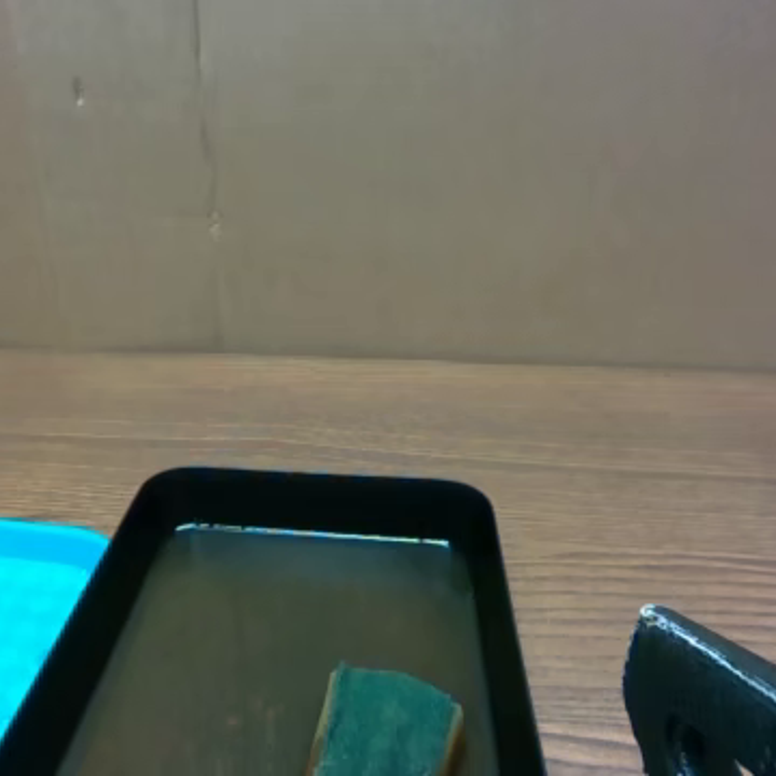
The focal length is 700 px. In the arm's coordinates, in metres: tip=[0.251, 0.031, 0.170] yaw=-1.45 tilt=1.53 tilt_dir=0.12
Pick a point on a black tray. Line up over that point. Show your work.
Black tray: at (276, 574)
Spot straight below the gripper: below the picture
Offset right in the picture ≈ -0.011 m
Offset up in the picture ≈ 0.215 m
Picture right, in the arm's axes = (cos(yaw), sin(yaw)) = (cos(-1.45), sin(-1.45)) = (0.121, -0.993)
Picture up, in the arm's axes = (-sin(yaw), cos(yaw)) = (0.993, 0.121)
Move = offset right · picture right + offset up · picture up = -0.011 · (0.121, -0.993) + 0.215 · (0.993, 0.121) = (0.212, 0.037) m
Target = tip + move = (0.251, 0.031) + (0.212, 0.037) = (0.463, 0.068) m
Distance to move = √(0.212² + 0.037²) = 0.215 m
Lined up before moving (within 0.02 m)? 0.215 ≥ 0.02, so no
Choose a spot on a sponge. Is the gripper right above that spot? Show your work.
Sponge: at (391, 718)
Spot straight below the gripper: below the picture
Offset right in the picture ≈ 0.034 m
Offset up in the picture ≈ 0.104 m
Picture right, in the arm's axes = (cos(yaw), sin(yaw)) = (cos(-1.45), sin(-1.45)) = (0.121, -0.993)
Picture up, in the arm's axes = (-sin(yaw), cos(yaw)) = (0.993, 0.121)
Move = offset right · picture right + offset up · picture up = 0.034 · (0.121, -0.993) + 0.104 · (0.993, 0.121) = (0.107, -0.021) m
Target = tip + move = (0.251, 0.031) + (0.107, -0.021) = (0.358, 0.010) m
Distance to move = √(0.107² + (-0.021)²) = 0.109 m
Lined up (within 0.02 m)? 0.109 ≥ 0.02, so no
